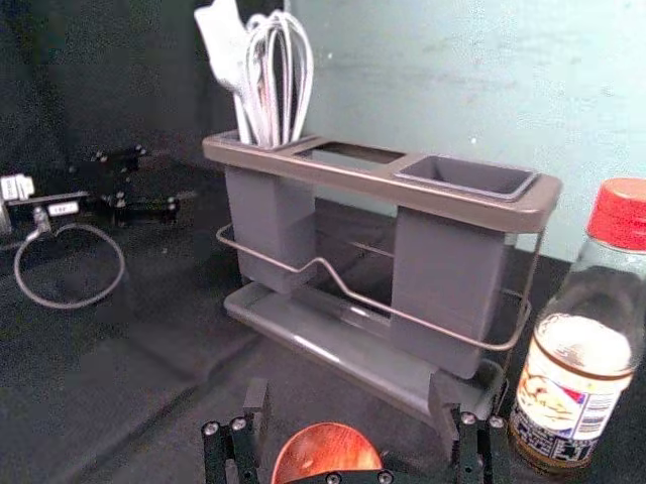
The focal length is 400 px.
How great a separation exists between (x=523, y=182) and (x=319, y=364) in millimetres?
198

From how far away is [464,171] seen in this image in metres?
0.235

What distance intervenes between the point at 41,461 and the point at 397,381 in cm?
24.1

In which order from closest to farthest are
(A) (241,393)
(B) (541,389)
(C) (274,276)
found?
(B) (541,389)
(A) (241,393)
(C) (274,276)

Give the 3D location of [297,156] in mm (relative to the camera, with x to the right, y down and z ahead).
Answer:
(-16, -55, 252)

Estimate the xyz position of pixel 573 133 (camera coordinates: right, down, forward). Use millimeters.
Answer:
(408, -177, 639)

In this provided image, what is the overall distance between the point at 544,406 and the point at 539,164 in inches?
23.02

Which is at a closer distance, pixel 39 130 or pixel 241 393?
pixel 241 393

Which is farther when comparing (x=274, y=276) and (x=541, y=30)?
(x=541, y=30)

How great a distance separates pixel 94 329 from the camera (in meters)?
0.360

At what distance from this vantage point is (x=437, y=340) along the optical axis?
245 mm

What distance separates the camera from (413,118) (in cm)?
78.5

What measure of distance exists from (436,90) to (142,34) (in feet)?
1.810

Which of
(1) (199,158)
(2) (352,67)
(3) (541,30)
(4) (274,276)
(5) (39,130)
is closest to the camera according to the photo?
(4) (274,276)

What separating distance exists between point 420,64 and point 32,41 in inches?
25.77

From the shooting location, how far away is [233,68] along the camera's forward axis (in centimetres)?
26.5

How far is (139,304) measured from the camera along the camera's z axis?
38.9 centimetres

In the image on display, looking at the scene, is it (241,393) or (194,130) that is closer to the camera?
(241,393)

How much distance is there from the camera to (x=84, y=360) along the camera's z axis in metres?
0.328

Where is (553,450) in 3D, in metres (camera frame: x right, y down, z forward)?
(0.129, 0.116, 0.219)

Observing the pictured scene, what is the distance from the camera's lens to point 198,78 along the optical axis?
2.669ft

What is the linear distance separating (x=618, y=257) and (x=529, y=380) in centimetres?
8.6

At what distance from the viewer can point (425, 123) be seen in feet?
2.544
